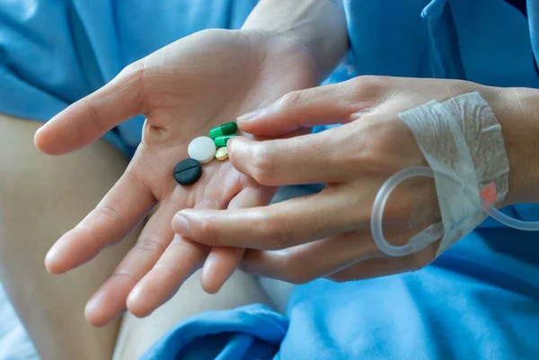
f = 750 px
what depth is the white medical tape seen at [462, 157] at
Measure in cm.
41.3 cm.
